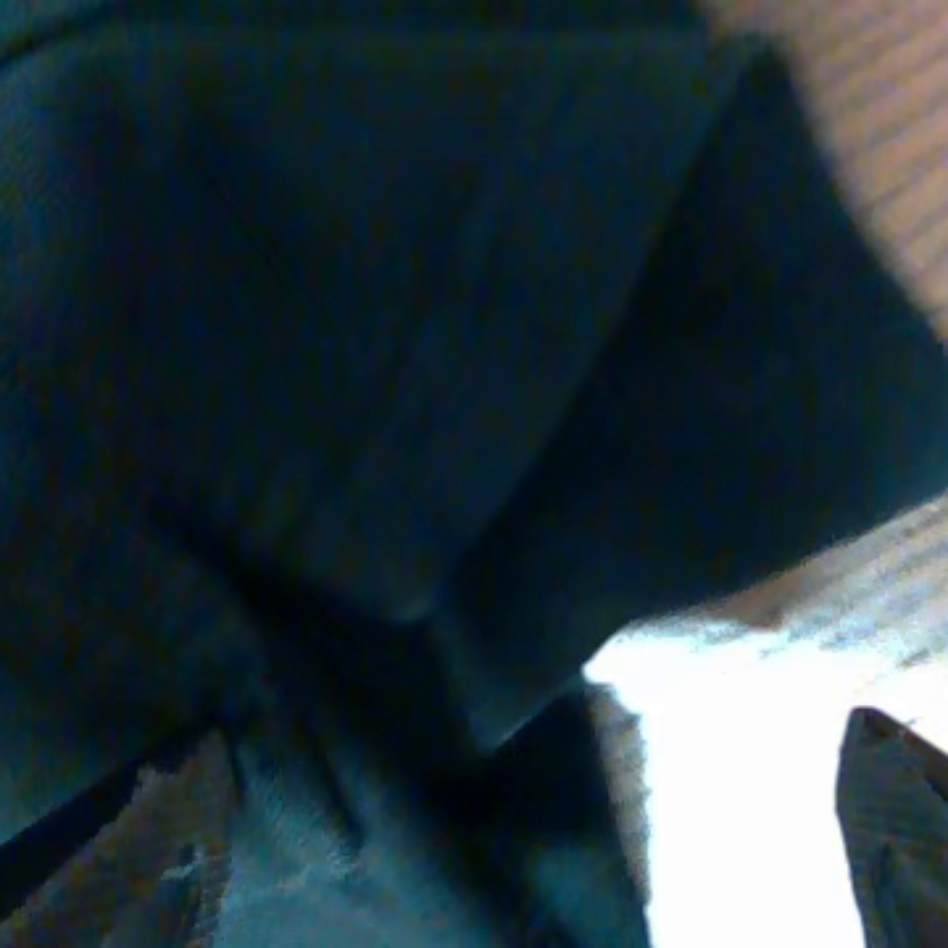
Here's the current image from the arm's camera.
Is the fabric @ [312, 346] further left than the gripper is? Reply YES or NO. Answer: YES
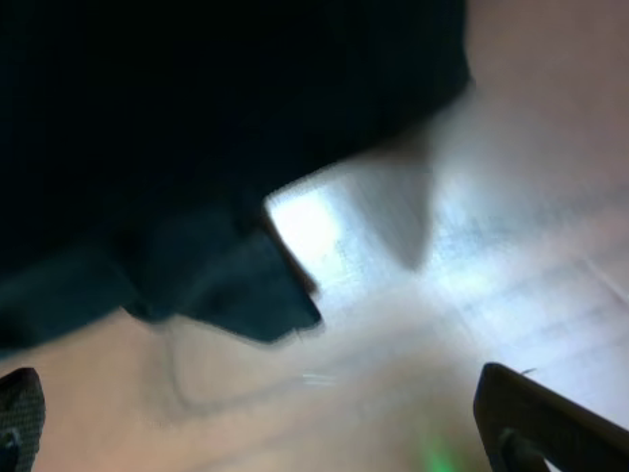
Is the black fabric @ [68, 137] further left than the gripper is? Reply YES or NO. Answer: YES
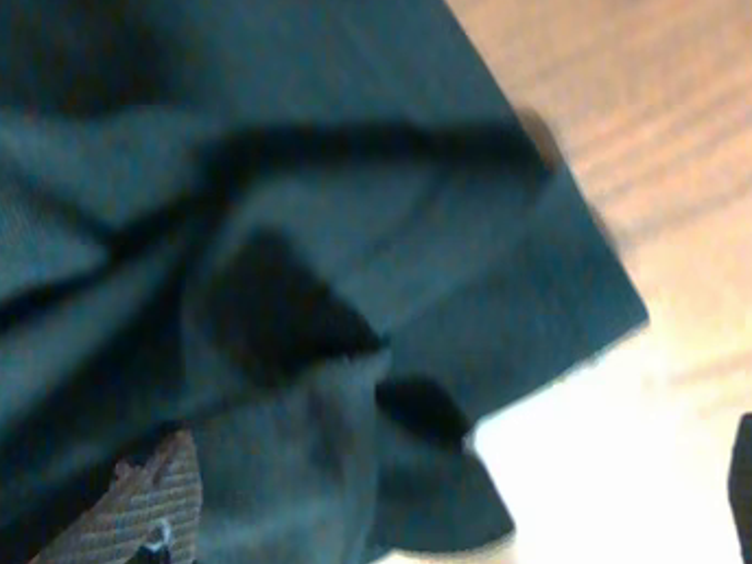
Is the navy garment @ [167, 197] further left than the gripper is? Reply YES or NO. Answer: YES
